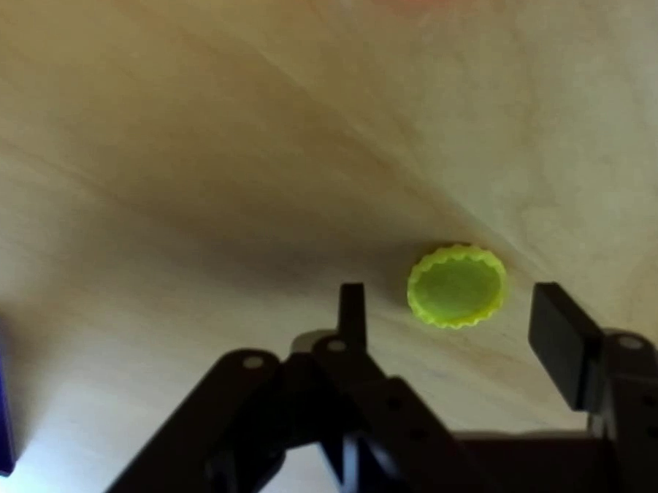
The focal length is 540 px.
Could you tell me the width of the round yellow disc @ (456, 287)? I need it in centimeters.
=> From the image, the width of the round yellow disc @ (456, 287) is estimated at 3.2cm.
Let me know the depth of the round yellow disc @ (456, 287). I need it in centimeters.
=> From the lens, the round yellow disc @ (456, 287) is about 17.0cm away.
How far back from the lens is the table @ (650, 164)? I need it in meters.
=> The depth of the table @ (650, 164) is 0.148m.
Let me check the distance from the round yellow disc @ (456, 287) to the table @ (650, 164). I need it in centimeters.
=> The Euclidean distance from the round yellow disc @ (456, 287) to the table @ (650, 164) measures 6.5cm.
